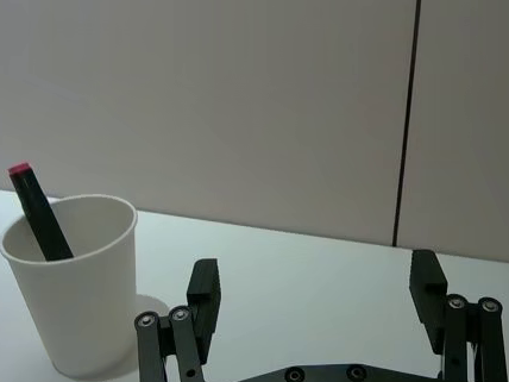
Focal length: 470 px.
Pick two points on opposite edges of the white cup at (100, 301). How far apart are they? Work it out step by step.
Real size ≈ 13.0 cm
Edges: (55, 203), (125, 356)
Size in the image = √((125 - 55)² + (356 - 203)²) = 168 px
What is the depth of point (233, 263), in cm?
47.3
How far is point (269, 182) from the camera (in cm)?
51.2
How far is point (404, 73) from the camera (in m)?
0.44
